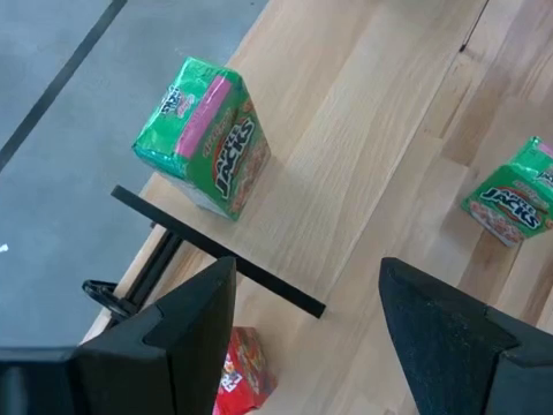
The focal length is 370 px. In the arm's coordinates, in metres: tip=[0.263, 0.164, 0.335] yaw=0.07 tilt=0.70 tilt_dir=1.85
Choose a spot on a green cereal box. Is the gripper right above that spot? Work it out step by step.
Green cereal box: pixel (533, 195)
Spot straight below the gripper: (339, 322)
Gap right in the image: about 0.183 m
Gap up in the image: about 0.105 m
Image right, in the arm's axes = (cos(yaw), sin(yaw)) = (cos(0.07), sin(0.07)) = (0.998, 0.070)
Image up, in the arm's axes = (-sin(yaw), cos(yaw)) = (-0.070, 0.998)
Move = gap right * image right + gap up * image up = 0.183 * (0.998, 0.070) + 0.105 * (-0.070, 0.998) = (0.175, 0.118) m
Target = tip + move = (0.263, 0.164) + (0.175, 0.118) = (0.438, 0.282) m
Length of the move = sqrt(0.175^2 + 0.118^2) = 0.211 m
Lined up (within 0.02 m)? 0.211 >= 0.02, so no
